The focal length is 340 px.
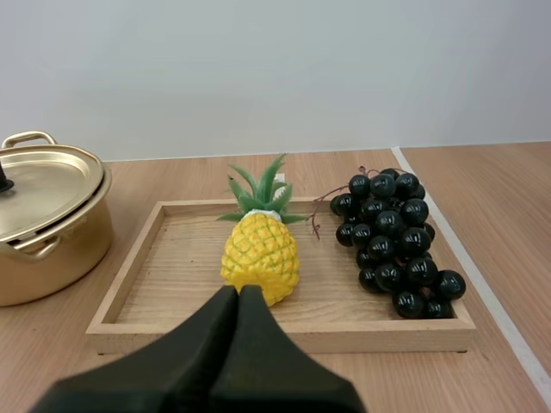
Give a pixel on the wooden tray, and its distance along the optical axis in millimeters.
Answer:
(156,249), 317 millimeters

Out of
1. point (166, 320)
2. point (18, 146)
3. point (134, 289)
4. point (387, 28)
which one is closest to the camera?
point (166, 320)

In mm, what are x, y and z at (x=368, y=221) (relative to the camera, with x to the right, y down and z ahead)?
(75, 10, 276)

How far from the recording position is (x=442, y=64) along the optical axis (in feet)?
1.346

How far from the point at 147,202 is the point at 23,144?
0.160m

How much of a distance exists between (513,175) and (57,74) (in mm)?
579

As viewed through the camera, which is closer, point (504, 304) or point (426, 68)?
point (504, 304)

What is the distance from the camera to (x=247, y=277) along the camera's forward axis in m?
0.225

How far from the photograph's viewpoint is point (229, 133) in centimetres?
46.7

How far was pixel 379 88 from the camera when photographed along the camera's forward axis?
428mm

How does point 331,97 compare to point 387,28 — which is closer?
point 387,28

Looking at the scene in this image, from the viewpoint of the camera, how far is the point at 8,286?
0.258 metres

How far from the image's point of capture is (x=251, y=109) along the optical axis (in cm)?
44.7

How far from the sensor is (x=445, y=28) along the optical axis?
38.6 centimetres

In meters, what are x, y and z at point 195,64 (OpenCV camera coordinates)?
(-0.102, -0.179, 0.413)

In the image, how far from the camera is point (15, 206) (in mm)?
268

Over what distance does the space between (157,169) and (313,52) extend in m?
0.259

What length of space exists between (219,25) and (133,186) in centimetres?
22.3
